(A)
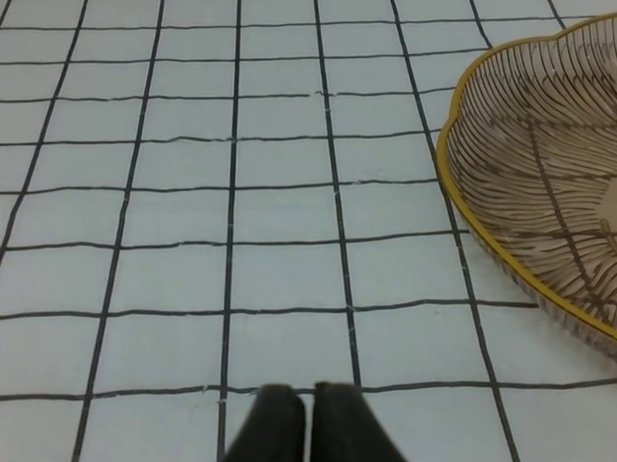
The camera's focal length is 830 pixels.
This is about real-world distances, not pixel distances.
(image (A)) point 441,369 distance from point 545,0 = 31.7 centimetres
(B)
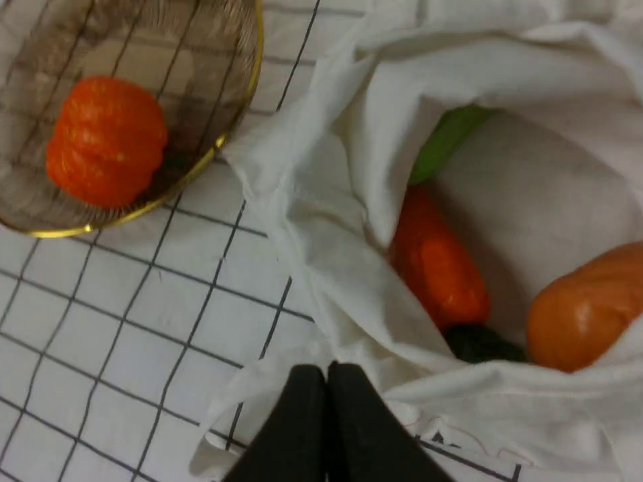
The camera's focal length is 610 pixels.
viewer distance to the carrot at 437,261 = 30.9 centimetres
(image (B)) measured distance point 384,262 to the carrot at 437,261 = 3.4 centimetres
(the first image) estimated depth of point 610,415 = 28.9 centimetres
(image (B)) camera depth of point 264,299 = 37.0 centimetres
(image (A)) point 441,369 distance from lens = 30.5 centimetres
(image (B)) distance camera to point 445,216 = 34.5 centimetres
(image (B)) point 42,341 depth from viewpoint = 41.6 centimetres
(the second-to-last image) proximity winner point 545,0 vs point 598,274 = point 598,274
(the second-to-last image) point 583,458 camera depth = 27.6 centimetres
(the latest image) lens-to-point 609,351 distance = 24.1 centimetres
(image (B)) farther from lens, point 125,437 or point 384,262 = point 125,437
